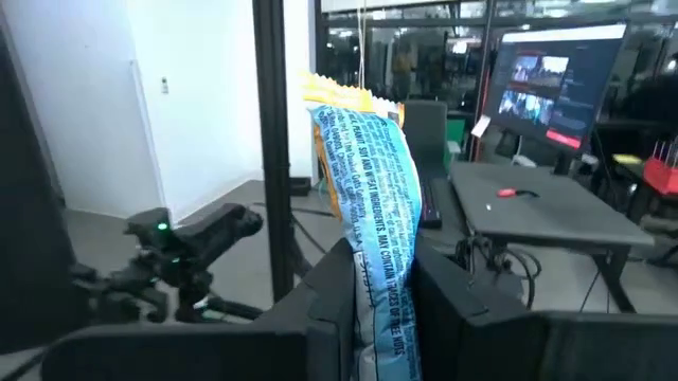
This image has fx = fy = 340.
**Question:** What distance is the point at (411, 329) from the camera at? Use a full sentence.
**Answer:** Measured from the camera, the point at (411, 329) is 0.3 feet away.

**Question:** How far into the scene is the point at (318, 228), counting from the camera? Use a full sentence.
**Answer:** Relative to the camera, the point at (318, 228) sits at a depth of 9.8 feet.

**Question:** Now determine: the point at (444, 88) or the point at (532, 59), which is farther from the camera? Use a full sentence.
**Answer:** Comparing the point at (444, 88) with the point at (532, 59), the object at greater depth is the point at (444, 88).

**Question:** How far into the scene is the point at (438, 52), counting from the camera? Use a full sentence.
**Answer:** The point at (438, 52) sits 11.9 feet from the camera.

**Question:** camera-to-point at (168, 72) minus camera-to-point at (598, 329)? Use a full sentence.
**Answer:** The front-to-back separation from the point at (598, 329) back to the point at (168, 72) is 8.9 feet.

